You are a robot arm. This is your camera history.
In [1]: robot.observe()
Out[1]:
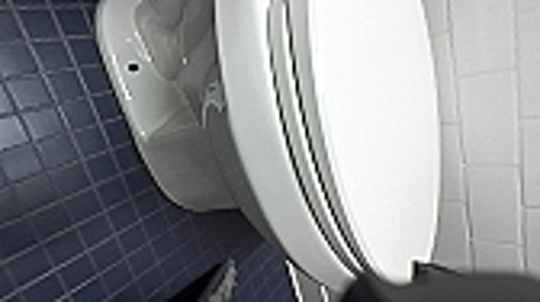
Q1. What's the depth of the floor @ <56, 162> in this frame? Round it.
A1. Around 20 inches.

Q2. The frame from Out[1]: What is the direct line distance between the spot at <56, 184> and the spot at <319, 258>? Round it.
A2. About 18 inches, straight-line.

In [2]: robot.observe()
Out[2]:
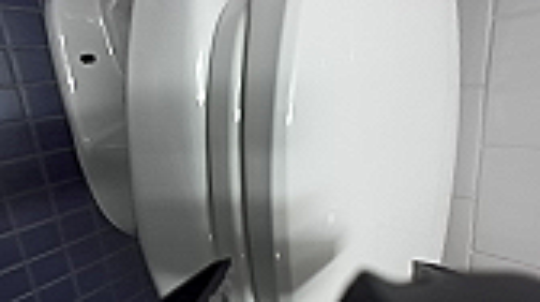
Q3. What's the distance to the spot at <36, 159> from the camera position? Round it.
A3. Around 17 inches.

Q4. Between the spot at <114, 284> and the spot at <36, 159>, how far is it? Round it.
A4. They're about 10 inches apart.

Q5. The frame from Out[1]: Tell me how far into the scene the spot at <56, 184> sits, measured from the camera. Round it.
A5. 19 inches or so.

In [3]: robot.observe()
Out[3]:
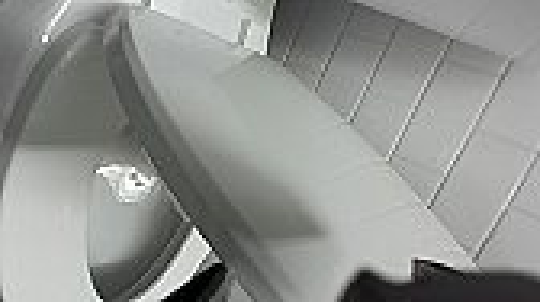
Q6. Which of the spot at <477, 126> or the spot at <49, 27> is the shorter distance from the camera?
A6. It looks like the spot at <49, 27> is nearer.

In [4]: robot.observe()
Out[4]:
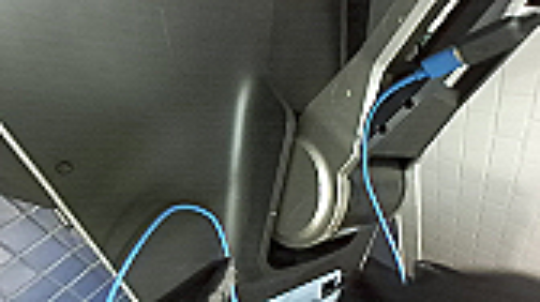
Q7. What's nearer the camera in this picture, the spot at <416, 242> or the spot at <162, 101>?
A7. the spot at <162, 101>

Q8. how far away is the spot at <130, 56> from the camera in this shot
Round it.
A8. It's roughly 9 inches from the lens.

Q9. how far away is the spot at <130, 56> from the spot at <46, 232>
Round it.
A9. Estimated: 18 inches.

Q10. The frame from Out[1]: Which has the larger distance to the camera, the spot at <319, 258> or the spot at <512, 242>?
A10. I'd go with the spot at <512, 242>.

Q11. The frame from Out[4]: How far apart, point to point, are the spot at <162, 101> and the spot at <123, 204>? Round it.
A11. I'd say 4 inches.

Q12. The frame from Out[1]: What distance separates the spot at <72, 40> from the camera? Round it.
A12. Estimated at 20 inches.

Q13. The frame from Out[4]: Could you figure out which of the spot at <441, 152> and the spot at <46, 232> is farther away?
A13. Looks like the spot at <441, 152>.

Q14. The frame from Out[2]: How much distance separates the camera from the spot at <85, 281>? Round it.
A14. Roughly 20 inches from the viewpoint.

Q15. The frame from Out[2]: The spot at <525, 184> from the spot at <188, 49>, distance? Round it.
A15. About 17 inches apart.

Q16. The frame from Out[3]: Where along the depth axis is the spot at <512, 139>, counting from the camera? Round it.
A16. Roughly 17 inches.

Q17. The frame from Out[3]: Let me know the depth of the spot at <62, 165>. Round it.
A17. It's 9 inches away.

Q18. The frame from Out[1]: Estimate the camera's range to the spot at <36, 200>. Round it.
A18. Looks like 19 inches.

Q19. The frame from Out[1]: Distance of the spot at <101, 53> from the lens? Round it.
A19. Its depth is about 21 inches.

